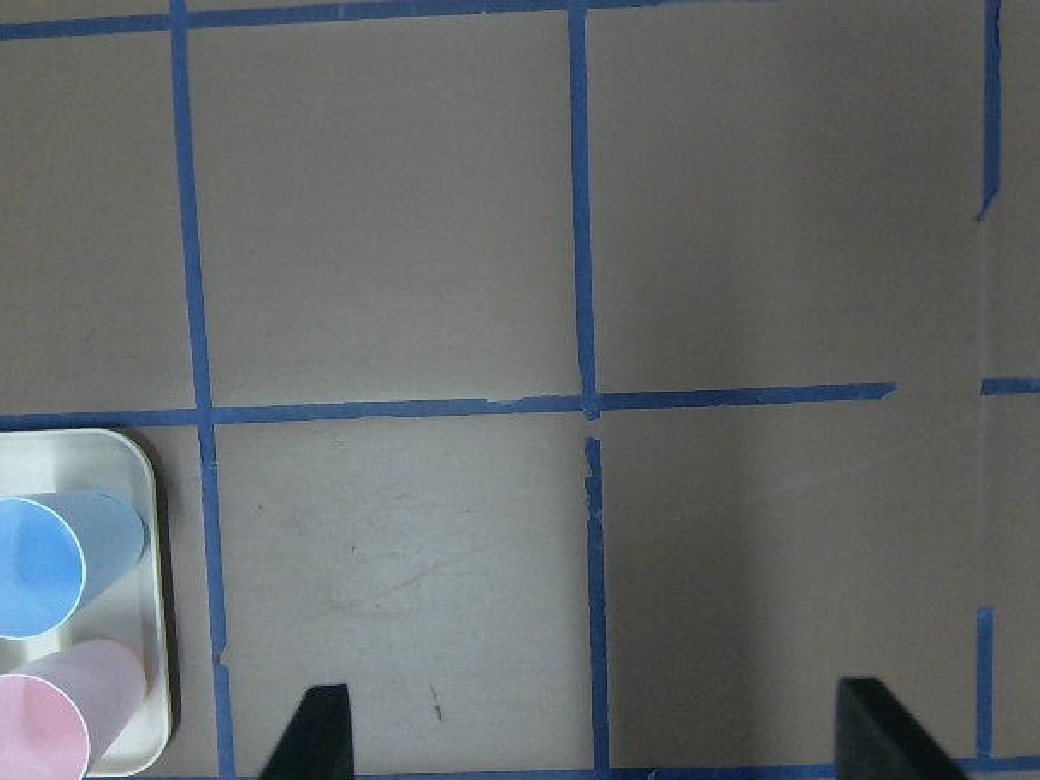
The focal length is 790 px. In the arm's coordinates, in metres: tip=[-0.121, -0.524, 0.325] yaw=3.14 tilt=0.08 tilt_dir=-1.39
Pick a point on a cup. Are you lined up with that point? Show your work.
Cup: pixel (50, 548)
Where the gripper would land: (561, 488)
Gap right in the picture ≈ -0.312 m
Gap up in the picture ≈ -0.027 m
Picture right, in the arm's axes = (cos(yaw), sin(yaw)) = (cos(3.14), sin(3.14)) = (-1.000, 0.002)
Picture up, in the arm's axes = (-sin(yaw), cos(yaw)) = (-0.002, -1.000)
Move = gap right * picture right + gap up * picture up = -0.312 * (-1.000, 0.002) + (-0.027) * (-0.002, -1.000) = (0.312, 0.026) m
Target = tip + move = (-0.121, -0.524) + (0.312, 0.026) = (0.191, -0.498) m
Distance to move = sqrt(0.312^2 + 0.026^2) = 0.313 m
Lined up (within 0.02 m)? 0.313 >= 0.02, so no
